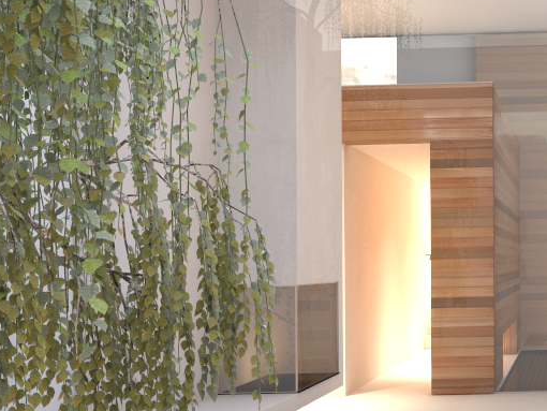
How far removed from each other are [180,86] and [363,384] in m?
1.53

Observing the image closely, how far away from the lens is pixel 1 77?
60.1 inches

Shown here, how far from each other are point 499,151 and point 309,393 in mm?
1318

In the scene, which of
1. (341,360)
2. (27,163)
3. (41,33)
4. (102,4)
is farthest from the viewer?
(341,360)

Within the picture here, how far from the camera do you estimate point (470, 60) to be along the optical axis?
388 centimetres

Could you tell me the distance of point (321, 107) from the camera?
407 cm

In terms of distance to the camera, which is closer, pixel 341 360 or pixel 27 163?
pixel 27 163

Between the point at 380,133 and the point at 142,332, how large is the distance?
2119 millimetres

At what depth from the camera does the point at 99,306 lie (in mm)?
1523

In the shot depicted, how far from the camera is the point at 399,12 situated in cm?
399

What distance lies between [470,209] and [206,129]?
3.95 feet

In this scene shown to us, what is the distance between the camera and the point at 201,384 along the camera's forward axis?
196 centimetres

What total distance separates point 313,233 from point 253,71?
29.7 inches

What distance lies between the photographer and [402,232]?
155 inches

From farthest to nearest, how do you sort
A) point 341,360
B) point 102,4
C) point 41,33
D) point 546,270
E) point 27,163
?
point 341,360 → point 546,270 → point 102,4 → point 27,163 → point 41,33

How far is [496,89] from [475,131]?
20cm

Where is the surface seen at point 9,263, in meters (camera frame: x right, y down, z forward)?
(-0.46, 0.11, 1.86)

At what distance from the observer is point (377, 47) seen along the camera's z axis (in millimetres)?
4010

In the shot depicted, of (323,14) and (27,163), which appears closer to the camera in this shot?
(27,163)

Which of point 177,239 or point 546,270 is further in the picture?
point 546,270

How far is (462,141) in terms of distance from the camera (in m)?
3.87

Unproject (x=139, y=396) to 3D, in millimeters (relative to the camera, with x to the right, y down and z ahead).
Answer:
(-258, 394, 2002)

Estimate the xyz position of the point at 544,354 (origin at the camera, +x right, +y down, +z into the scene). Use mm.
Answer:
(1123, 631, 3698)
